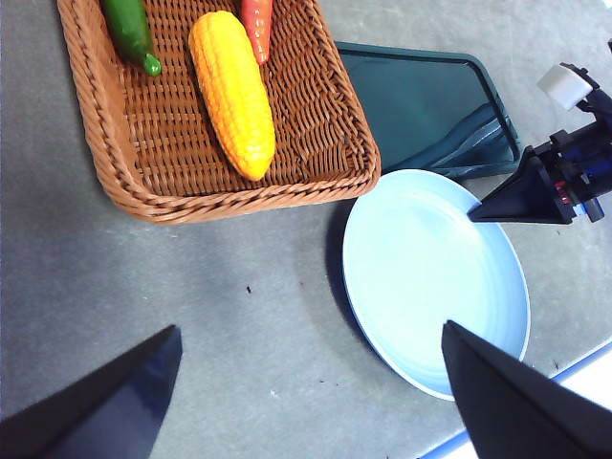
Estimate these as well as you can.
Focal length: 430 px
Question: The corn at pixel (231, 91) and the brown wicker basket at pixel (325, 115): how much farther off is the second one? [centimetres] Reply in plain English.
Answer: Around 4.8 centimetres deeper.

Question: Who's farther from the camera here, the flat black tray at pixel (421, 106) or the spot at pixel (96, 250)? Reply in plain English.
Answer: The flat black tray at pixel (421, 106) is more distant.

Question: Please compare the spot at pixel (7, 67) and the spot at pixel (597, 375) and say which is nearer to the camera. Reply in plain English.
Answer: The spot at pixel (7, 67) is the nearer one.

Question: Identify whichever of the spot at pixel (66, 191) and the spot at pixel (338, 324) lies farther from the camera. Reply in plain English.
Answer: Looks like the spot at pixel (338, 324).

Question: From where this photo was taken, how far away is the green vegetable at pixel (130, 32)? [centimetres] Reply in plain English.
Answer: I'd estimate 31.0 centimetres.

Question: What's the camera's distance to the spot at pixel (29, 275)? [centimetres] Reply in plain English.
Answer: Estimated at 26.1 centimetres.

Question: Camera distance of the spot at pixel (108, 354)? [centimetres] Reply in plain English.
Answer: Close to 26.4 centimetres.

